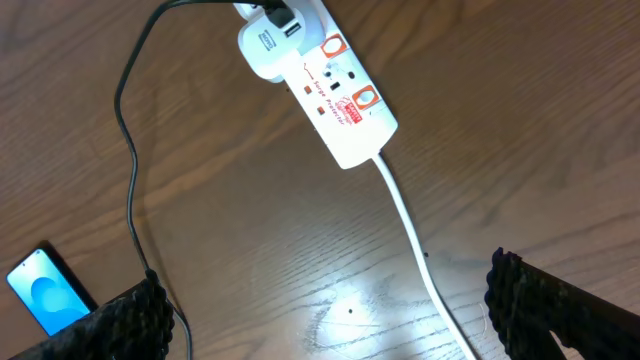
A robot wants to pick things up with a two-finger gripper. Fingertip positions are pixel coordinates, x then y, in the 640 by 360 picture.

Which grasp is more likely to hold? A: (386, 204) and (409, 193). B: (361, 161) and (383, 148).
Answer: A

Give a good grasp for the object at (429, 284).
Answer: [[392, 239], [430, 223]]

